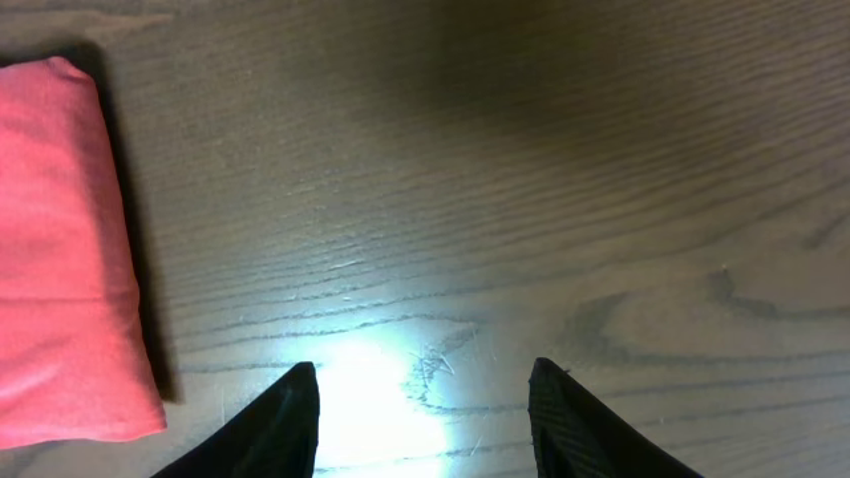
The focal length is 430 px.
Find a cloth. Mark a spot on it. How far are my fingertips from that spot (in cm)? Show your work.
Where the fingertips would meet: at (420, 395), depth ≈ 9.5 cm
Cloth: at (77, 391), depth ≈ 20.3 cm
Forward = object depth - fingertip depth = 20.3 - 9.5 = 10.8 cm
Right of the fingertips ≈ -16.3 cm
Down from the fingertips ≈ 3.8 cm
Distance = sqrt(forward^2 + right^2 + down^2) = sqrt(10.8^2 + (-16.3)^2 + 3.8^2) = 19.9 cm
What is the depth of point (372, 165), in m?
0.211
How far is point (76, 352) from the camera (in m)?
0.200
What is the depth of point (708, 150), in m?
0.214
